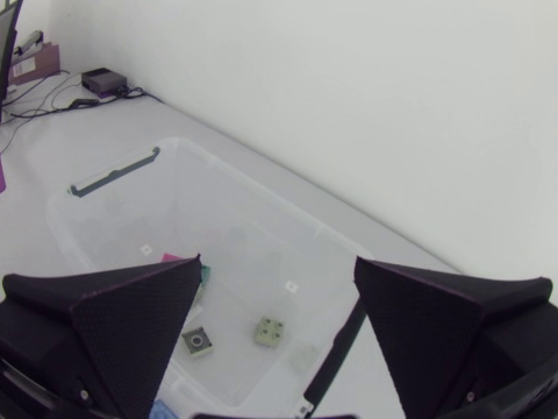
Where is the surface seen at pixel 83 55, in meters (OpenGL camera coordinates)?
(-1.074, 0.818, -0.955)

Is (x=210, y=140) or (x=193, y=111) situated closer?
(x=210, y=140)

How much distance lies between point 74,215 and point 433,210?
60.0cm

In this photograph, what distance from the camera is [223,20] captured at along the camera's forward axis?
1.678 feet

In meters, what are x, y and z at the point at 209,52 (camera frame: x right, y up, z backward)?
(-0.181, 0.402, -0.582)

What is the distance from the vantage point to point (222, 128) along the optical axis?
0.686 metres

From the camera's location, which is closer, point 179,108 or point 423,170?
point 423,170

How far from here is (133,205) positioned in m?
0.295

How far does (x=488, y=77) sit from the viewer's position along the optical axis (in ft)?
0.995

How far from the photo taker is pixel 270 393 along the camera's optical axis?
0.266 metres

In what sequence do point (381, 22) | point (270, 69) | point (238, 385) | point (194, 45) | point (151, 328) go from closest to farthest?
point (151, 328)
point (238, 385)
point (381, 22)
point (270, 69)
point (194, 45)

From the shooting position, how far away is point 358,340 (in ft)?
1.128

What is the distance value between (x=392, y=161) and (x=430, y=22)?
11.23 inches

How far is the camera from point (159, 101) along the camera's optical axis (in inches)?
30.09

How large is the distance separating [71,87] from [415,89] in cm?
119.2

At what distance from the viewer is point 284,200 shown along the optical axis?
0.265 metres

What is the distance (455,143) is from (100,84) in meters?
1.038
